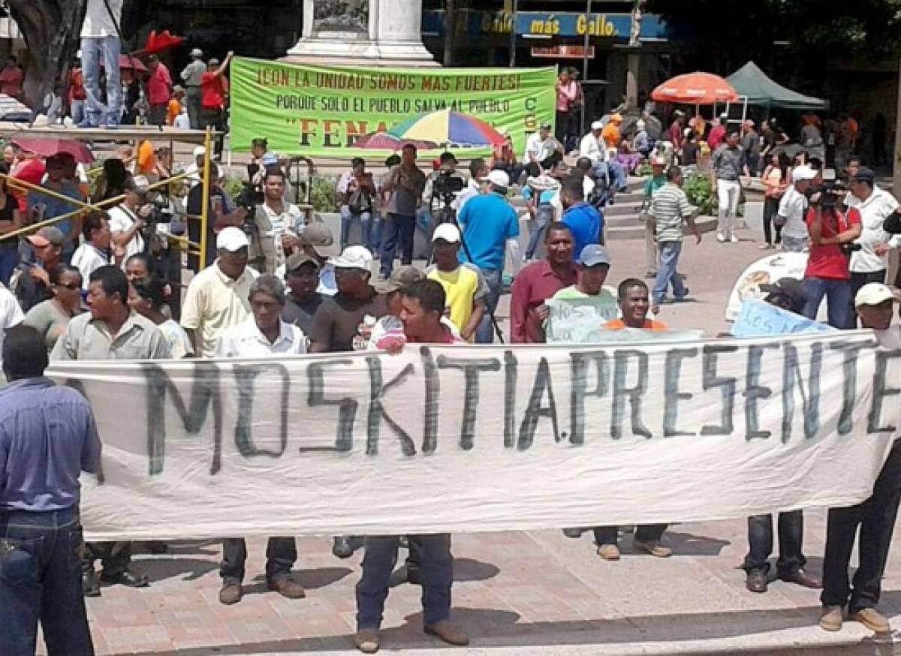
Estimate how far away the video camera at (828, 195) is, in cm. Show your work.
Edges: (806, 195), (845, 195)
True size ≈ 32.2 cm
Size in pixels = 845 − 806 = 39 px
Focal length ≈ 1740 px
Distance = focal length × true size / size in pixels = 1740 × 32.2 / 39 = 1436.6 cm
